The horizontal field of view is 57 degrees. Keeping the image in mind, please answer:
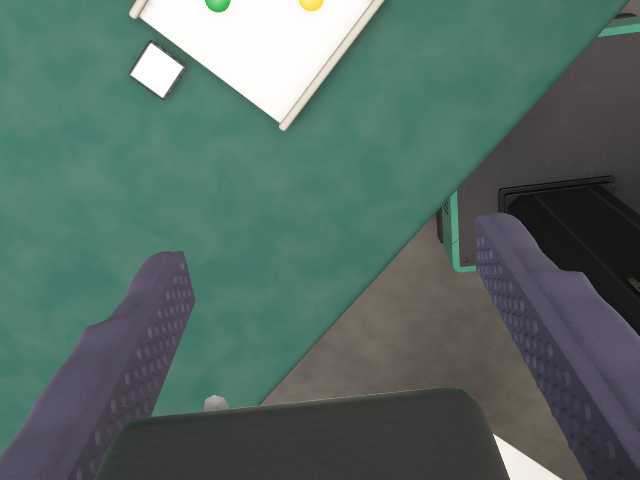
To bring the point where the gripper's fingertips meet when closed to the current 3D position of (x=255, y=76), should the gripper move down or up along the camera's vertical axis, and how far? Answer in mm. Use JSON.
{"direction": "up", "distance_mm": 154}

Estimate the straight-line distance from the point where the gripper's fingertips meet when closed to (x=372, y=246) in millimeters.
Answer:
452

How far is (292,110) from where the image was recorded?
544 millimetres

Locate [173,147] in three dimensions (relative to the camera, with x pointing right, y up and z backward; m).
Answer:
(-0.142, 0.089, -0.575)

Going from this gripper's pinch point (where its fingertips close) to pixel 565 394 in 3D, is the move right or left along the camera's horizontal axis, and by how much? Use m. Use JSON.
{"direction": "right", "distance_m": 0.040}

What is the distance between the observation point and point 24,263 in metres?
0.625

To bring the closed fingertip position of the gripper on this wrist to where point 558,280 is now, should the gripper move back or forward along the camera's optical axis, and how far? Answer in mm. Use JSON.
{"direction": "back", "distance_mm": 45}

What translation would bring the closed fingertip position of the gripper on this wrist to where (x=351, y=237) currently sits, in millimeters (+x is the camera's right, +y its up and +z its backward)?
(29, 8, -445)

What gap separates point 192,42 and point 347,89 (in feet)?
0.477

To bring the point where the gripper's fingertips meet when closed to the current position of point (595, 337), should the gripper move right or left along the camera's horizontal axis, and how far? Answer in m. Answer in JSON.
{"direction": "right", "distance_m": 0.045}

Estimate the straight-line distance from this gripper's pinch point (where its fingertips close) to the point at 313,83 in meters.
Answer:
0.394

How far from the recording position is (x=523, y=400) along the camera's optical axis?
161.8 cm

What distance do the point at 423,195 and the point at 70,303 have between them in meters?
0.394

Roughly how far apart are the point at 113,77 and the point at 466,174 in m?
0.348

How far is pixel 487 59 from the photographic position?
21.34 inches

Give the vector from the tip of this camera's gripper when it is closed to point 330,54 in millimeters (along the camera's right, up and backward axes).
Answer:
(6, 171, -363)

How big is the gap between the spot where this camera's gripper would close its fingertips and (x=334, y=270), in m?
0.461

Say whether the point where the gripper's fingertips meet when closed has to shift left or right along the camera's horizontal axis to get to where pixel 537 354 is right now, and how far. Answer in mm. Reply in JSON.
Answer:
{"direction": "right", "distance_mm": 40}

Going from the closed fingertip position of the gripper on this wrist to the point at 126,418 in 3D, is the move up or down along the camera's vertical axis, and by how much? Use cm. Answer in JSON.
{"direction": "down", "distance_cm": 2.9}

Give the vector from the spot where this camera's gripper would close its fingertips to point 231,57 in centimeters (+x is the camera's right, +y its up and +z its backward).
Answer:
(-8.2, 16.9, -36.4)
